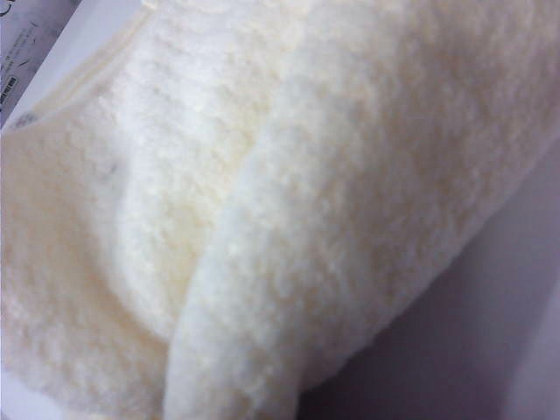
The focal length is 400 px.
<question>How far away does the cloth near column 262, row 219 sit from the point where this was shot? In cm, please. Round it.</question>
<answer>Estimated at 9 cm.</answer>
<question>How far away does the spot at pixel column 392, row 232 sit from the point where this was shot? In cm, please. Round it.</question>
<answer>Its depth is about 10 cm.</answer>
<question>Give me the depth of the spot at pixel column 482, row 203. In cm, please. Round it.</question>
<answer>That's 11 cm.</answer>
